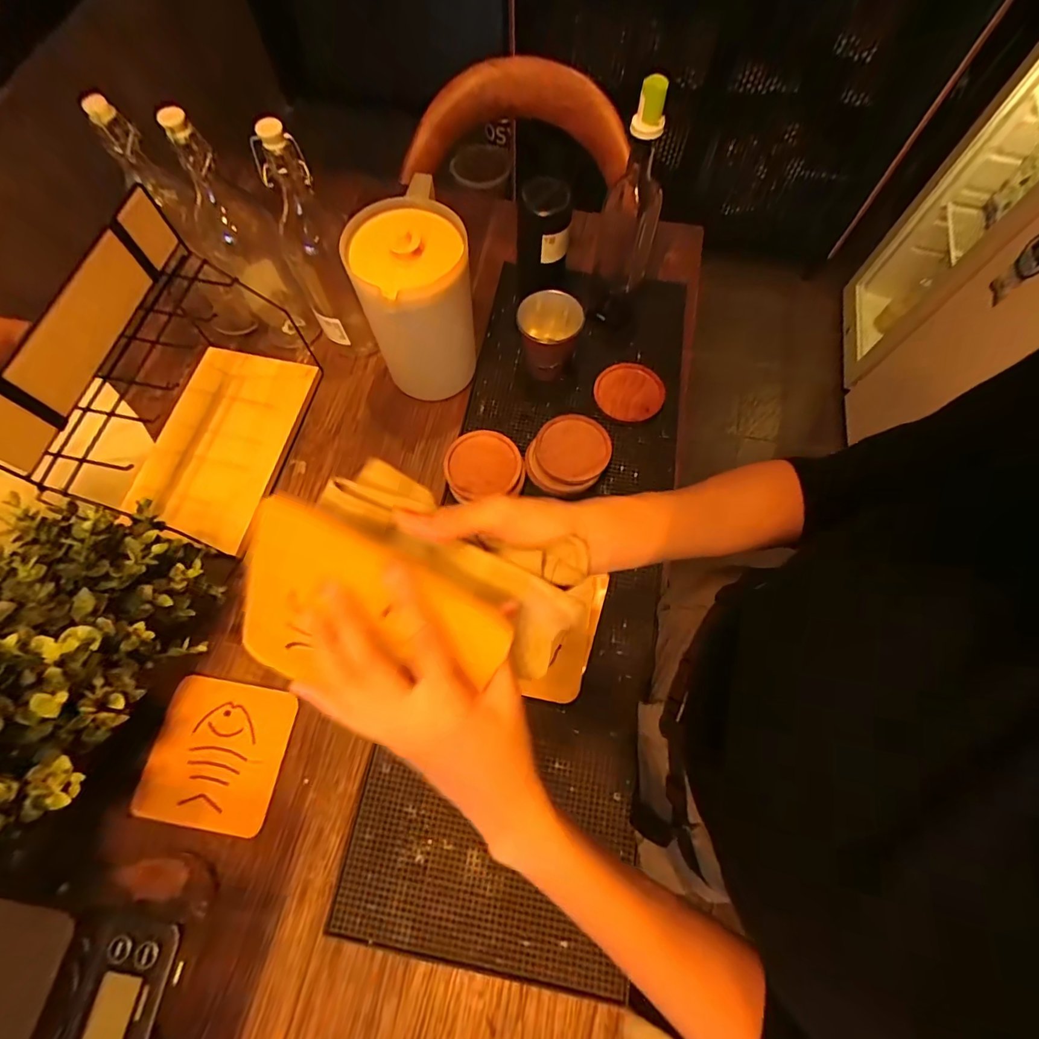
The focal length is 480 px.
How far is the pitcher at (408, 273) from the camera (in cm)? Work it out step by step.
Edges: (379, 201), (461, 391)
Real size ≈ 26.4 cm
Apparent size = √((461 − 379)² + (391 − 201)²) = 207 px
Distance = focal length × real size ÷ apparent size = 480 × 26.4 ÷ 207 = 61.2 cm
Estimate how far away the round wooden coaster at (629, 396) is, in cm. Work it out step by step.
Edges: (592, 392), (666, 392)
Real size ≈ 10.5 cm
Apparent size = 666 − 592 = 74 px
Distance = focal length × real size ÷ apparent size = 480 × 10.5 ÷ 74 = 68.1 cm
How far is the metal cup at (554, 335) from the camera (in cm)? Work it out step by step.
Edges: (550, 289), (550, 381)
Real size ≈ 12.9 cm
Apparent size = 381 − 289 = 92 px
Distance = focal length × real size ÷ apparent size = 480 × 12.9 ÷ 92 = 67.3 cm
